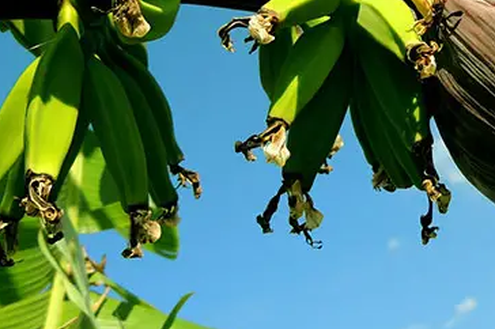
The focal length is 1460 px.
Based on this photo, what's the distance between the cluster of green bananas at (339, 79) and the small green banana finger at (121, 150)? Report lengths in inches.
approximately 4.3 in

The curved banana at (52, 118) is less than 50 in from camera, true? (Y/N)
Y

please estimate depth for pixel (356, 45)
Report lengths in inches.
approximately 27.3 in

From where this photo was taken, how far away is the cluster of green bananas at (339, 79)? Report lengths in inches.
approximately 27.7 in

How far away does the small green banana finger at (121, 150) sit from the point where this was shot? Report lengths in inches.
approximately 26.4 in

